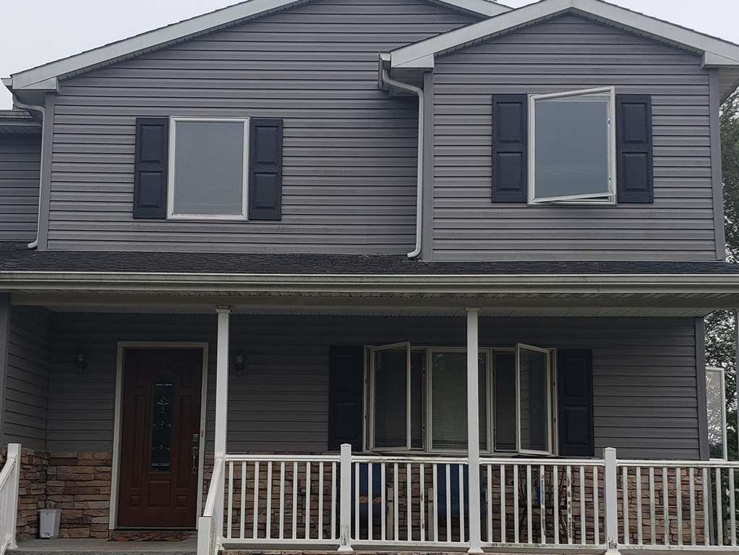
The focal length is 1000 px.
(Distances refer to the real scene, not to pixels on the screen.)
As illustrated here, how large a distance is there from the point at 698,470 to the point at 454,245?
137 inches

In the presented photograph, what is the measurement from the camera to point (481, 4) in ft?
39.7

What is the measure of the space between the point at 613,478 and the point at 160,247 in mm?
5499

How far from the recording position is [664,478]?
868cm

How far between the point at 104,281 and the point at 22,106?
4230 millimetres

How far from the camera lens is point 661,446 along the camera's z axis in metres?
10.6

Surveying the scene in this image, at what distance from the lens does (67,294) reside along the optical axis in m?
9.23

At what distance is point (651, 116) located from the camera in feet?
36.2

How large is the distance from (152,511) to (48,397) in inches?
65.2

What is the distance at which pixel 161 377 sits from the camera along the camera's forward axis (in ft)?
35.4

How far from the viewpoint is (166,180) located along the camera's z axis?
11344 mm

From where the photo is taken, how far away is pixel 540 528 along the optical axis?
31.4ft

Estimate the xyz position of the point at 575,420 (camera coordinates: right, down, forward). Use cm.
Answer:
(217, 150, 1053)

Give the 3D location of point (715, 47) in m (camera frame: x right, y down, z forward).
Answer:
(3.74, -2.48, 11.10)

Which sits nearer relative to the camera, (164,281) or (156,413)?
(164,281)

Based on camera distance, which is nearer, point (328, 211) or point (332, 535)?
point (332, 535)

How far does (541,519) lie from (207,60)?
255 inches

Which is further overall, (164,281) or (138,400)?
(138,400)

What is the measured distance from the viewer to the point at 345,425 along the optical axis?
10.6m

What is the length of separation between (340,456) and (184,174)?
4.04m

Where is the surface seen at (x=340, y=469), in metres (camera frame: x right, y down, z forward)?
(-0.26, 1.73, 8.91)
